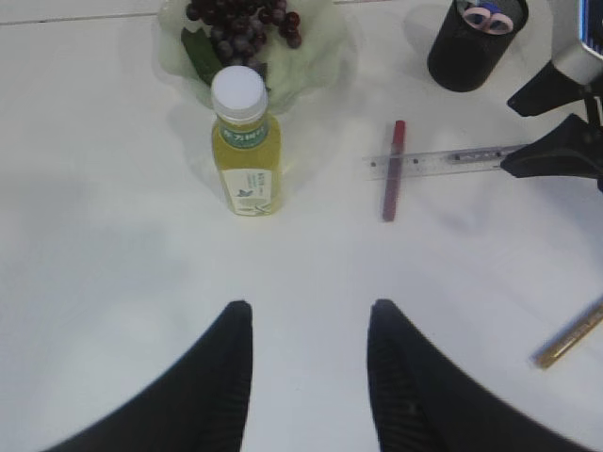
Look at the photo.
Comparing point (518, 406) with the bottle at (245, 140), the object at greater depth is point (518, 406).
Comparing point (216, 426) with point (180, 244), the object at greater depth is point (180, 244).
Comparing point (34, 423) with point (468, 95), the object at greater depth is point (468, 95).
